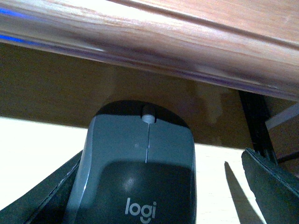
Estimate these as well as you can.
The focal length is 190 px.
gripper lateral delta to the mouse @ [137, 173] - left 1.3 centimeters
